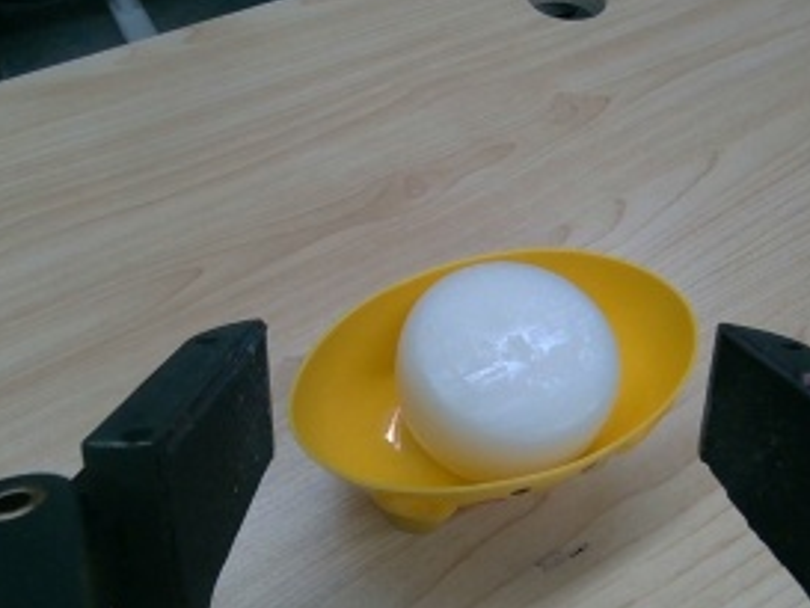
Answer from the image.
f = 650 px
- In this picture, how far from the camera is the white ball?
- 179 mm
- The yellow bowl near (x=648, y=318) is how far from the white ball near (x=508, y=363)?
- 61 mm
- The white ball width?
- 62 mm
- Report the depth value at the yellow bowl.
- 211 mm
